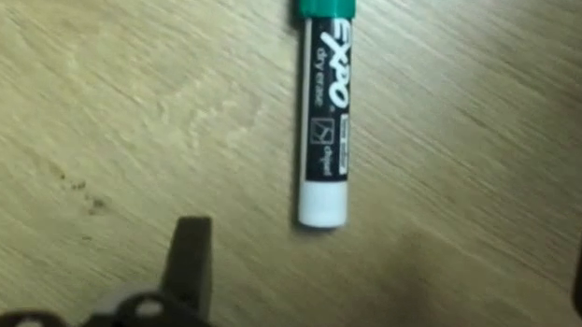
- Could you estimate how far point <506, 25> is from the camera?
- 10.5 inches
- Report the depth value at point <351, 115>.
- 10.7 inches
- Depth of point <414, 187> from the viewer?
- 10.8 inches
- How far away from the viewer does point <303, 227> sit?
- 10.9 inches
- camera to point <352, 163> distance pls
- 10.8 inches
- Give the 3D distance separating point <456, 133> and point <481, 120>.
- 0.4 inches
